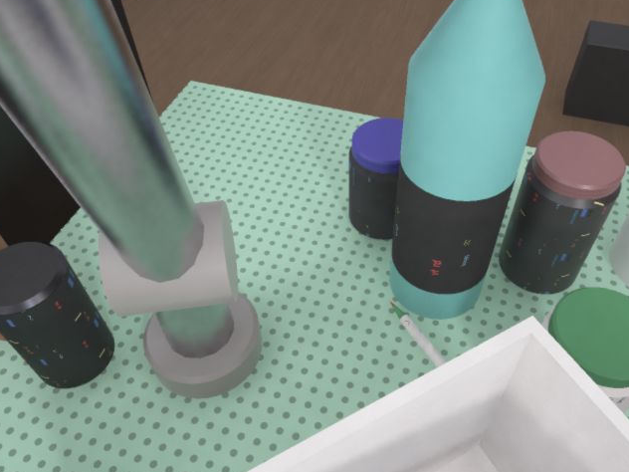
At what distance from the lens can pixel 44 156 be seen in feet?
0.839

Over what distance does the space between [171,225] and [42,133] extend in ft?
0.329

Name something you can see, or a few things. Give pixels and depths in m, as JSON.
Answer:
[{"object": "can", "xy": [44, 313], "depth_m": 0.410}, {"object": "pen", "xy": [419, 337], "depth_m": 0.492}, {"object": "jar", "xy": [559, 210], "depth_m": 0.439}]

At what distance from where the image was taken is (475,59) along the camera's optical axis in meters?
0.328

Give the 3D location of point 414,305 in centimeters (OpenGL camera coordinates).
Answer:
(9.1, -6.3, -50.9)

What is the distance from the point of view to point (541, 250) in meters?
0.477

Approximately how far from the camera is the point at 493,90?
1.091ft

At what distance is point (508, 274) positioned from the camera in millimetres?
529

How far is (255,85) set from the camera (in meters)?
2.071

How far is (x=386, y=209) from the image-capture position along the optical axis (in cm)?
53.7

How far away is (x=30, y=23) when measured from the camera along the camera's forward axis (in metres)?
0.183

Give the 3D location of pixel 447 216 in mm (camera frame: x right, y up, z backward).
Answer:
(98, 14, -411)

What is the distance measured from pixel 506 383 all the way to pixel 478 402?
0.071ft

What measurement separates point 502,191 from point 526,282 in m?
0.149

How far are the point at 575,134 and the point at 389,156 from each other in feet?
0.508
